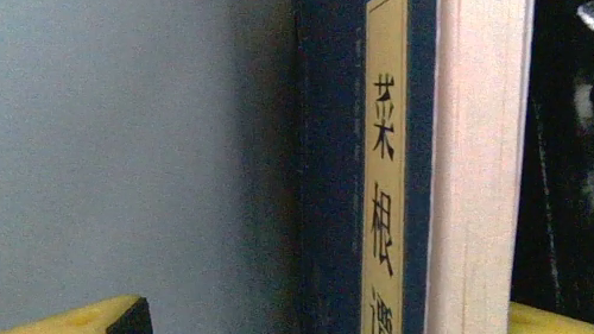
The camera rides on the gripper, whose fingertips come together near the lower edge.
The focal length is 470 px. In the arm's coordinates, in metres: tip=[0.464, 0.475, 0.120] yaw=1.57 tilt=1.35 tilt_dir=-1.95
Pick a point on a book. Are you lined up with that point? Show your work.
Book: at (334, 209)
Going straight down, the gripper lands at: (372, 310)
Error right in the image ≈ -0.038 m
Error up in the image ≈ 0.013 m
Image right, in the arm's axes = (cos(yaw), sin(yaw)) = (cos(1.57), sin(1.57)) = (0.001, 1.000)
Image up, in the arm's axes = (-sin(yaw), cos(yaw)) = (-1.000, 0.001)
Move = error right × image right + error up × image up = -0.038 × (0.001, 1.000) + 0.013 × (-1.000, 0.001) = (-0.013, -0.038) m
Target = tip + move = (0.464, 0.475) + (-0.013, -0.038) = (0.451, 0.437) m
Length of the move = √((-0.013)² + (-0.038)²) = 0.040 m
Lined up (within 0.02 m)? 0.040 ≥ 0.02, so no
